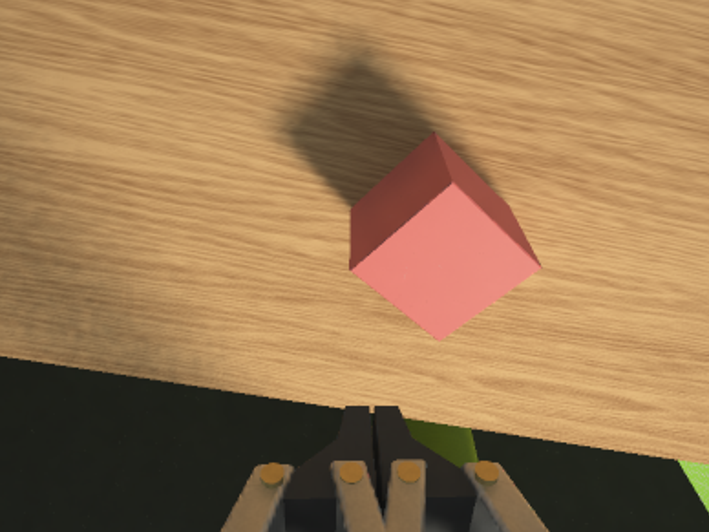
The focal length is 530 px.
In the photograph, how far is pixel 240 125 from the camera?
0.242 m

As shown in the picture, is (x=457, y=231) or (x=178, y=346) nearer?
(x=457, y=231)

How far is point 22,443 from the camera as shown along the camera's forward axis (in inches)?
26.06

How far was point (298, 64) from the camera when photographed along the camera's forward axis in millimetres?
227

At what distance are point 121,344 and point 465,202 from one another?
0.225 metres

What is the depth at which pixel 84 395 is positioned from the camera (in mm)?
737

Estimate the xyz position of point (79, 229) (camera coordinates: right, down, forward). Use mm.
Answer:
(-143, -19, 272)

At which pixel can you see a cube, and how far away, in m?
[437, 240], 0.211 m

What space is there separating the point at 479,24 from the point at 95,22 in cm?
16.0

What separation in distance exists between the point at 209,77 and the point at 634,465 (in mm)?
884

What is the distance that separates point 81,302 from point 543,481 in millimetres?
707

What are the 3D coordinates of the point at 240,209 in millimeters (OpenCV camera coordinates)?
(-58, -29, 266)

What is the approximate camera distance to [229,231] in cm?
27.3

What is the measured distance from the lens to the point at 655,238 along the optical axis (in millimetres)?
275

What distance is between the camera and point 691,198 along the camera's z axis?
0.861ft

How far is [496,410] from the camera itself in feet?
1.133
